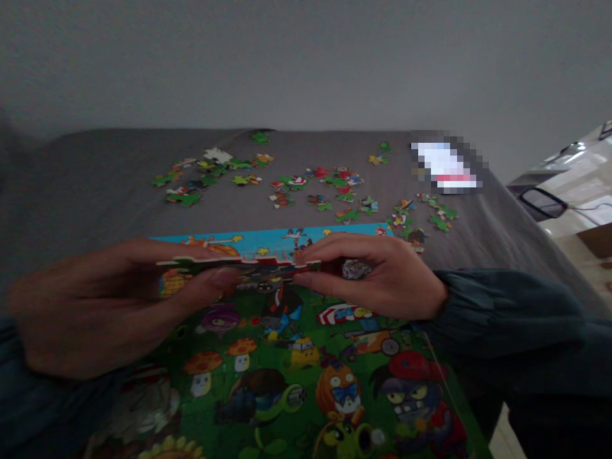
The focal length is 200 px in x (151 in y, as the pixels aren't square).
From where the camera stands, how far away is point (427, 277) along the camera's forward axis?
0.448ft

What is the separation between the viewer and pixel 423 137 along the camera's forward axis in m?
0.390

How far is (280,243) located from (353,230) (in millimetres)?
98

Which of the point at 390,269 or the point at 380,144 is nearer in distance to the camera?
the point at 390,269

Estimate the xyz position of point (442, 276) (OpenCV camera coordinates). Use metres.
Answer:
(0.114, 0.053, 0.156)

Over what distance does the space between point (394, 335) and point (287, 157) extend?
1.147 feet

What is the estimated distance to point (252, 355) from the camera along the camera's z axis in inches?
7.45

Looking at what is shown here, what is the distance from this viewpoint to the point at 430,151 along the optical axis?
1.223ft

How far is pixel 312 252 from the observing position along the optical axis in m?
0.154

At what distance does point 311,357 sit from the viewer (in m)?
0.187

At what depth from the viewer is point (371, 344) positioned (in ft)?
0.629

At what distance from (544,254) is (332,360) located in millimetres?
348

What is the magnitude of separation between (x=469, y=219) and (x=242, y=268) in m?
0.334

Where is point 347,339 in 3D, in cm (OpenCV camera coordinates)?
(4.1, 14.4, 19.5)

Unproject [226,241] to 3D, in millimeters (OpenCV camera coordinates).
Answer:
(-91, 19, 257)

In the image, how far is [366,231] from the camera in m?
0.269

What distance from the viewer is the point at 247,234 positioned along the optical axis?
10.33 inches

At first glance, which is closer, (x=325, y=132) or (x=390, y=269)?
(x=390, y=269)

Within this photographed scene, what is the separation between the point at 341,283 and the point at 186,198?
0.248 metres

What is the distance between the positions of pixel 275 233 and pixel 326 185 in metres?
0.127
